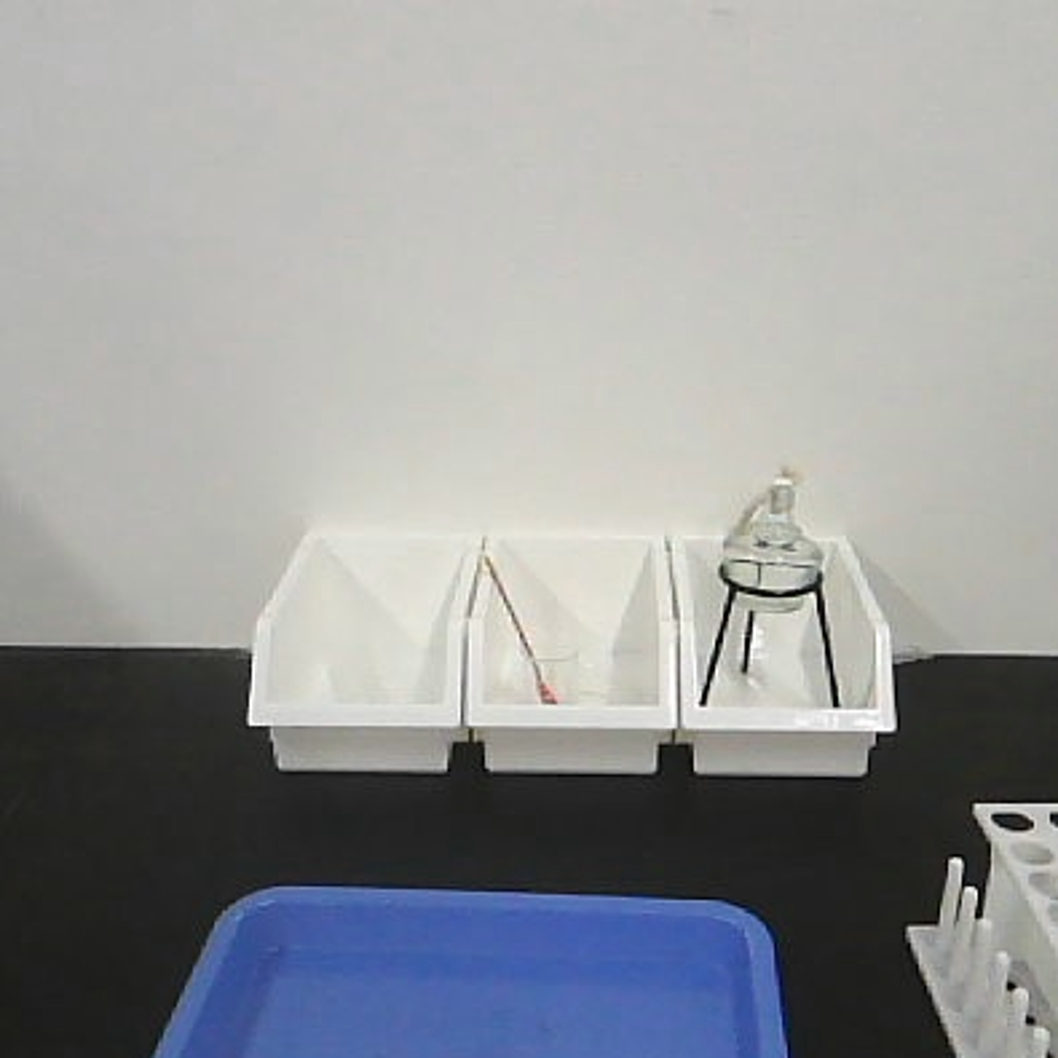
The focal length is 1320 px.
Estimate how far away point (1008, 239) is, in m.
1.040
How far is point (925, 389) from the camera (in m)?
1.079
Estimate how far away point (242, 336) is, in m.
1.077
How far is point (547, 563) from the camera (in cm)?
114.3
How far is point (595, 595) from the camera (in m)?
1.152
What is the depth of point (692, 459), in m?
1.108
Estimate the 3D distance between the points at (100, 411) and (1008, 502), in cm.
77.4
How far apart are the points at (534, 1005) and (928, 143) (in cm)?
70.7
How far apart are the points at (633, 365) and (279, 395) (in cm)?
29.3
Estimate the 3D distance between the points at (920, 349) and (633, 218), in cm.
25.5
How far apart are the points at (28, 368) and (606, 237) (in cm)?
49.5
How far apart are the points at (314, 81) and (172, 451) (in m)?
0.321
